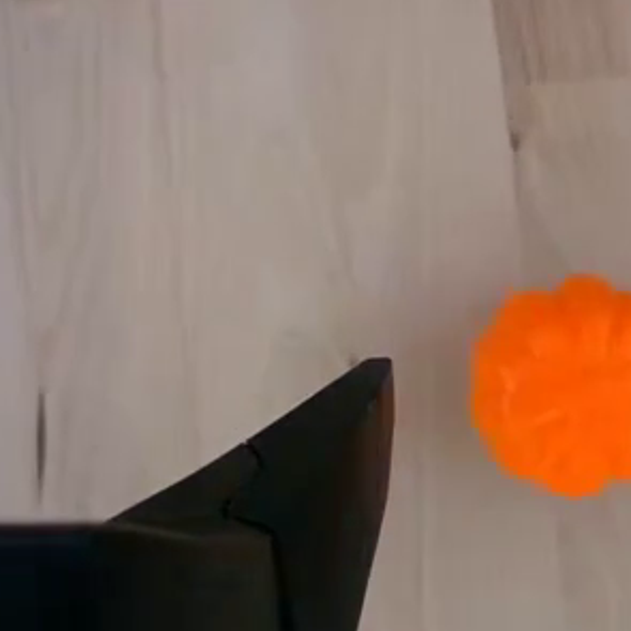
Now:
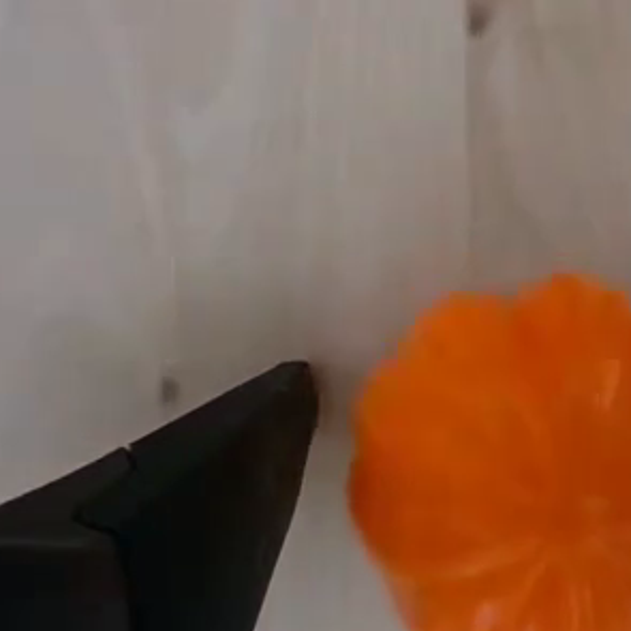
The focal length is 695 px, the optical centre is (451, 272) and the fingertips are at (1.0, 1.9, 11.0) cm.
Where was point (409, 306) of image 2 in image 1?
[488, 302]
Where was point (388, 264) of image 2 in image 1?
[474, 278]
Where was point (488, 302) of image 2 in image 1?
[537, 294]
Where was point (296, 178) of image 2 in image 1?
[416, 234]
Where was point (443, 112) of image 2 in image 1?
[500, 193]
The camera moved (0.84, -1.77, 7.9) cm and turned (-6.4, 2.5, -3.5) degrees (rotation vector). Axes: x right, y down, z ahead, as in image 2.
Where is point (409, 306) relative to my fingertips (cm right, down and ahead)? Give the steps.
Same point in image 1: (488, 302)
Lens distortion: small
Corrected for the turn = (488, 302) rotated by (6.4, -2.5, 3.5) degrees = (458, 226)
Disparity in y = 226 - 306 = -80 px
Pixels from centre = 226 - 272 = -46 px
Depth = (focal length * move down - pixels from centre * move ahead) / disparity = (695 * (-1.77) - (-46) * 7.9) / (-80) = (-1230.15 - (-363.4)) / (-80) = -866.75 / (-80) = 10.8 cm
Right of the camera = (x - centre x) * depth / focal length = (409 - 451) * 10.8 / 695 = -0.7 cm
Down from the camera = (y - centre y) * depth / focal length = (306 - 272) * 10.8 / 695 = 0.5 cm
From the fingertips = (right, down, depth) - fingertips = (-0.7, 0.5, 10.8) - (1.0, 1.9, 11.0) = (-1.7, -1.4, -0.2) cm
Would the fingertips close on that exact spot? maybe
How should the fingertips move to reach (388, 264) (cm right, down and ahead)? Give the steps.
Same point in image 1: (474, 278)
Lens distortion: small
Corrected for the turn = (474, 278) rotated by (6.4, -2.5, 3.5) degrees = (446, 201)
Disparity in y = 201 - 264 = -63 px
Pixels from centre = 201 - 272 = -71 px
Depth = (focal length * move down - pixels from centre * move ahead) / disparity = (695 * (-1.77) - (-71) * 7.9) / (-63) = (-1230.15 - (-560.9)) / (-63) = -669.25 / (-63) = 10.6 cm
Right of the camera = (x - centre x) * depth / focal length = (388 - 451) * 10.6 / 695 = -1.0 cm
Down from the camera = (y - centre y) * depth / focal length = (264 - 272) * 10.6 / 695 = -0.1 cm
From the fingertips = (right, down, depth) - fingertips = (-1.0, -0.1, 10.6) - (1.0, 1.9, 11.0) = (-2.0, -2.0, -0.4) cm
Would the fingertips close on that exact spot? no
